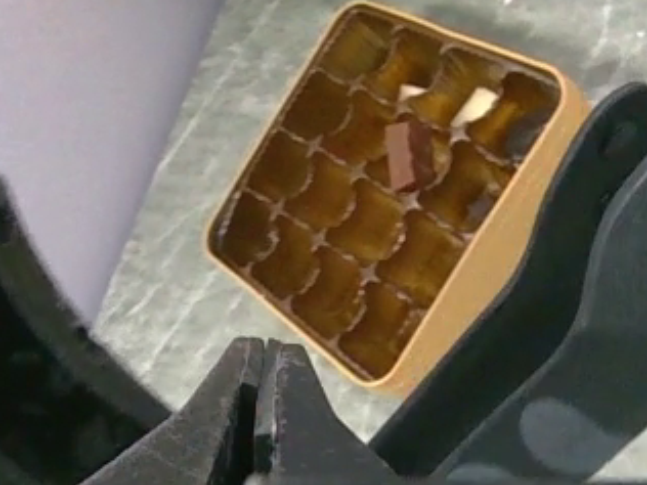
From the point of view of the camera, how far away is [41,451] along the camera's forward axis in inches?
7.06

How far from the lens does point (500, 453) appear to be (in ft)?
0.509

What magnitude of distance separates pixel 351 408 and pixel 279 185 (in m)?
0.138

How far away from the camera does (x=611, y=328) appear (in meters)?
0.143

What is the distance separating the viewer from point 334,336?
46.8cm

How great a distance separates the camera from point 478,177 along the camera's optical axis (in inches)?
17.83

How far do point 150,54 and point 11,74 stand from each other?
4.59 inches

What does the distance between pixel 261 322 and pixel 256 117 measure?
0.531ft

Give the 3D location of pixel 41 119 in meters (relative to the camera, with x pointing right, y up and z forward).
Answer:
(-0.209, 0.091, 0.654)

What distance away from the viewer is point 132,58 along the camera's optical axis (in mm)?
695

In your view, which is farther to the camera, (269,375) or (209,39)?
(209,39)

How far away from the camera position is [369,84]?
52.0cm

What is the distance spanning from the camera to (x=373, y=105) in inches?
20.03

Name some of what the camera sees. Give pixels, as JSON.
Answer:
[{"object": "golden-tan box", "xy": [506, 267]}]

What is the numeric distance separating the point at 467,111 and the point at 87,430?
0.343 meters

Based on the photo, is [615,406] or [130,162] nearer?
[615,406]

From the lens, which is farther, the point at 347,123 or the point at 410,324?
the point at 347,123

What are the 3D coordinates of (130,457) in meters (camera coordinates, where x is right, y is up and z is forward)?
(-0.020, -0.022, 0.092)
